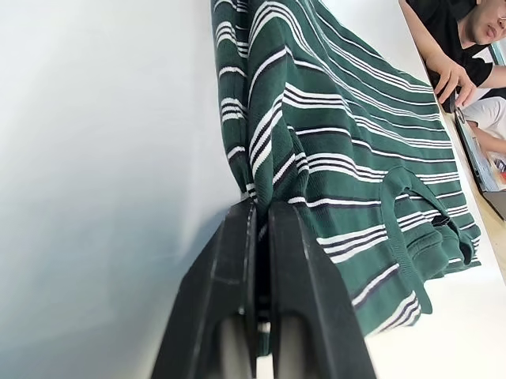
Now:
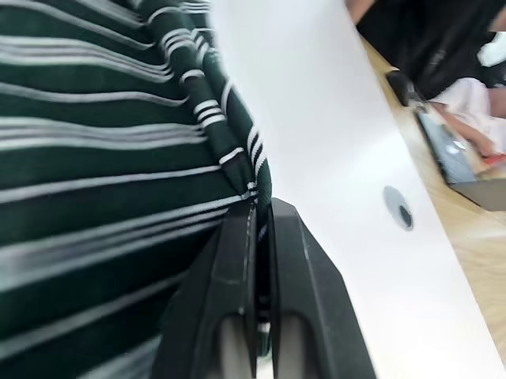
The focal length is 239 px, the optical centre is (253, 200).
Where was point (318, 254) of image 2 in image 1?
on the gripper
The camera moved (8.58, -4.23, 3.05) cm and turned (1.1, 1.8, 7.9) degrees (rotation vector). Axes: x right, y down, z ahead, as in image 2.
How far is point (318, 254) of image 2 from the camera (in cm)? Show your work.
Same point in image 1: it moves with the camera, so can't triangulate
Depth ~ 6.2 cm
